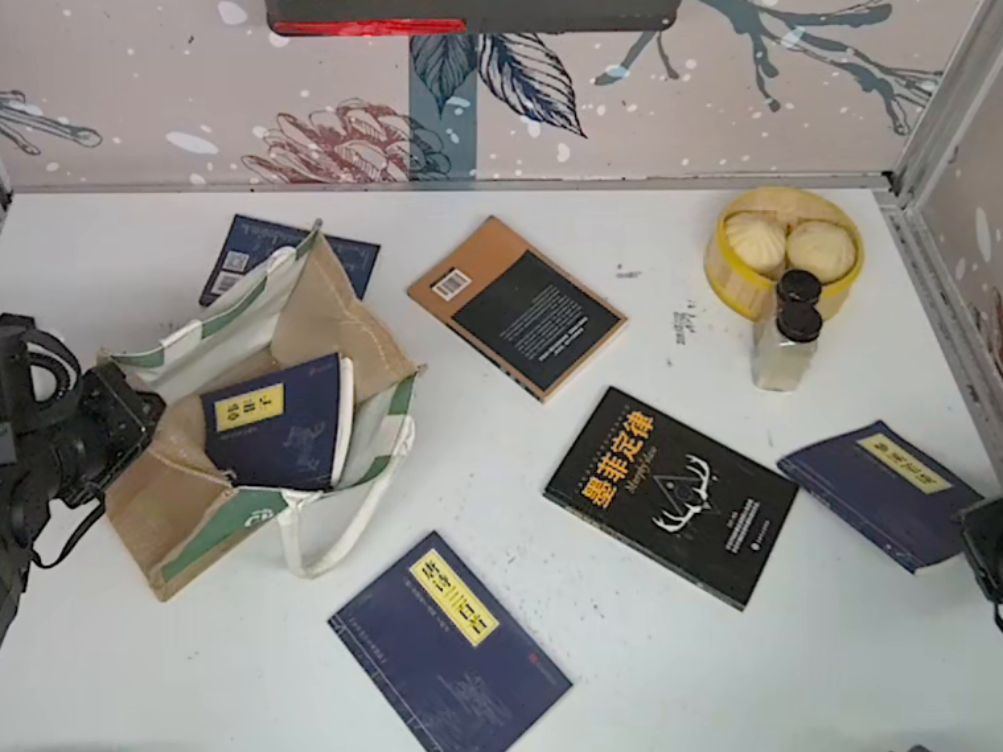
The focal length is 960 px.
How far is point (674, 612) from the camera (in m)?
0.888
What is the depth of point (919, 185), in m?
1.241
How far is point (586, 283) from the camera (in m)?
1.124
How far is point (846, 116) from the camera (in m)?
1.207
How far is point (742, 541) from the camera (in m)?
0.910
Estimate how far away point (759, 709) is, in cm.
86.7
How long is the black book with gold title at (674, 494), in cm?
21.1
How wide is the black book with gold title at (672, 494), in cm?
14.4
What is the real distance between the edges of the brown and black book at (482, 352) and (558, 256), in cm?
15.4
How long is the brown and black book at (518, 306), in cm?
22.0
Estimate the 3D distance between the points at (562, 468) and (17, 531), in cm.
56.1
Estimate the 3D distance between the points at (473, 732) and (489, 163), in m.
0.694
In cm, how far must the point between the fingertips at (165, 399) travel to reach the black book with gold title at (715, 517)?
53.0
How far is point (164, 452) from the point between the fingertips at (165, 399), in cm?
6.0
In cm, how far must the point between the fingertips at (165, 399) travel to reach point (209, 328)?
7.0
